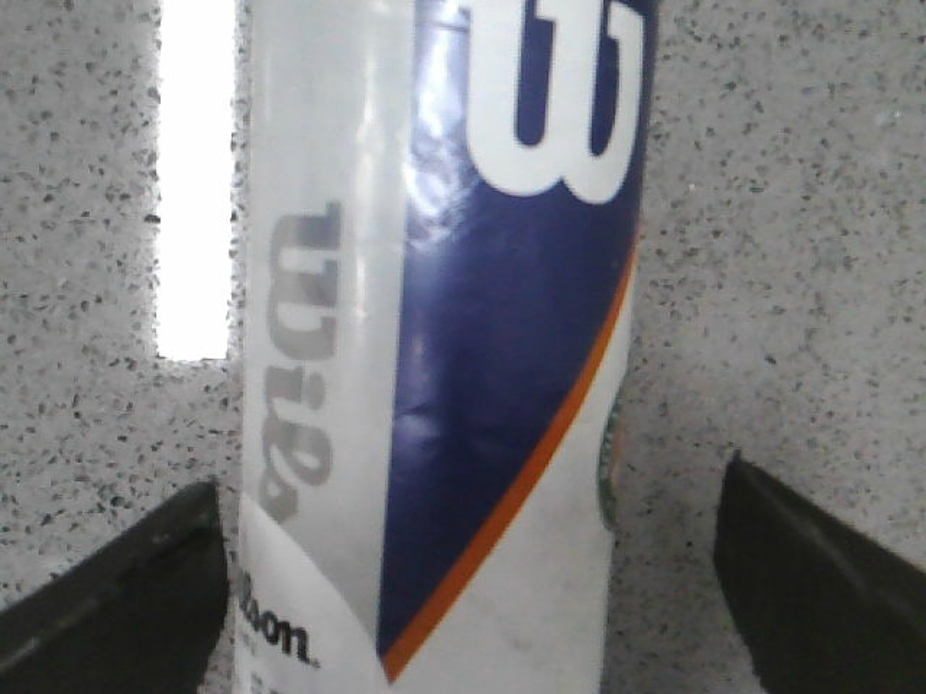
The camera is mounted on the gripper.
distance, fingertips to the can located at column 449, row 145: 6 cm.
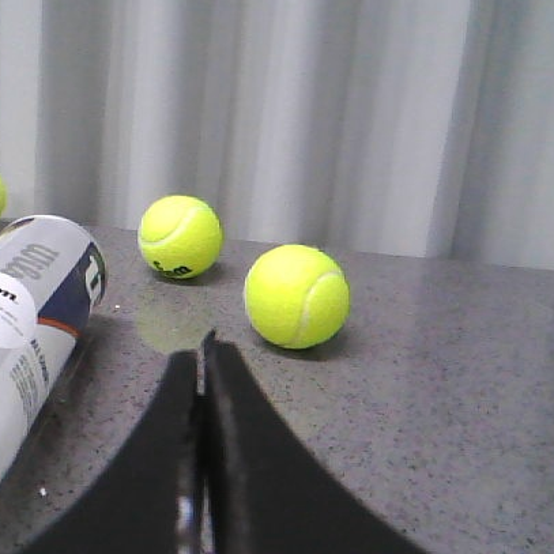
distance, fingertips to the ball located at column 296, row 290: 30 cm.
